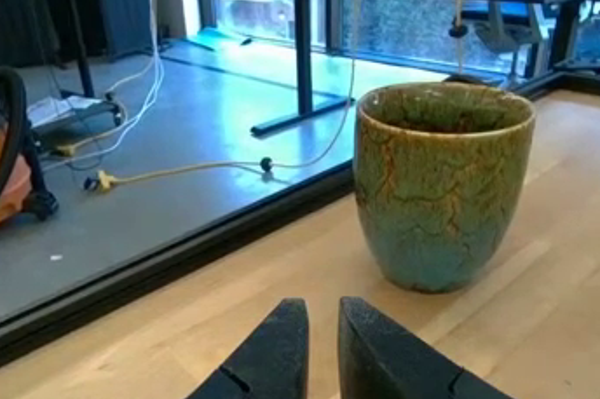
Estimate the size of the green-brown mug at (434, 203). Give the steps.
Real span ≈ 13.8 cm
Opposite edges: (423, 292), (450, 83)
Apparent span = √((450 − 423)² + (292 − 83)²) = 211 px
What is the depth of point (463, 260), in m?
0.33
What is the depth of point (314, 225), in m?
0.45
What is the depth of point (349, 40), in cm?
420.7
